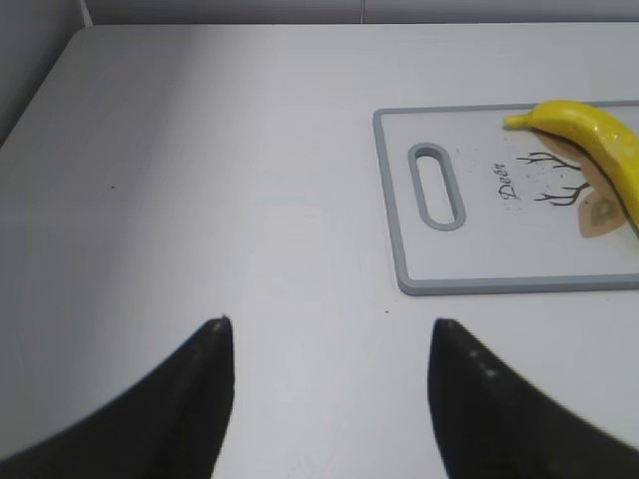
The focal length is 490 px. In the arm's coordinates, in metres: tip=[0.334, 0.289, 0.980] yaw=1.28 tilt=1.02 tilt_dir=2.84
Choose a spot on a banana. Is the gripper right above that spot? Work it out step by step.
Banana: pixel (611, 144)
Spot straight below the gripper: below the image
Error right in the image: about 0.258 m
Error up in the image: about 0.286 m
Image right, in the arm's axes = (cos(yaw), sin(yaw)) = (cos(1.28), sin(1.28)) = (0.287, 0.958)
Image up, in the arm's axes = (-sin(yaw), cos(yaw)) = (-0.958, 0.287)
Move = error right * image right + error up * image up = 0.258 * (0.287, 0.958) + 0.286 * (-0.958, 0.287) = (-0.200, 0.329) m
Goal = tip + move = (0.334, 0.289) + (-0.200, 0.329) = (0.134, 0.618) m
Distance to move = sqrt((-0.200)^2 + 0.329^2) = 0.385 m
Lined up (within 0.02 m)? 0.385 >= 0.02, so no
